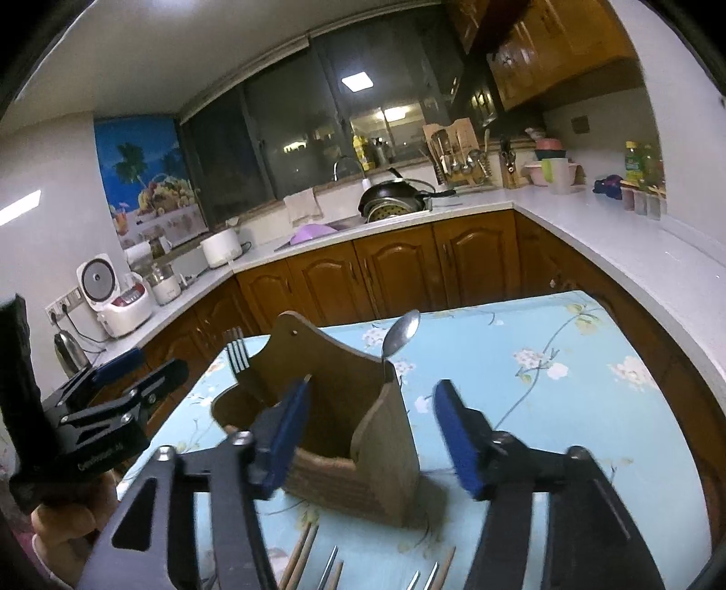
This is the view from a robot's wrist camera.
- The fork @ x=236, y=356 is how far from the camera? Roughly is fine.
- 0.2 metres
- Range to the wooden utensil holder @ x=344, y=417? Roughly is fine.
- 0.2 metres
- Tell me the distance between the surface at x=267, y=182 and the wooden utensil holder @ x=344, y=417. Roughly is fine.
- 2.0 metres
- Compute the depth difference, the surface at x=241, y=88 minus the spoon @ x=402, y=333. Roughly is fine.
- 1.3 metres
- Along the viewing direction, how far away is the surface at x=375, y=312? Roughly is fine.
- 1.3 metres
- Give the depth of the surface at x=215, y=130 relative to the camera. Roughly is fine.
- 1.6 metres
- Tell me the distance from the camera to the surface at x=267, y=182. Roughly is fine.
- 1.8 metres
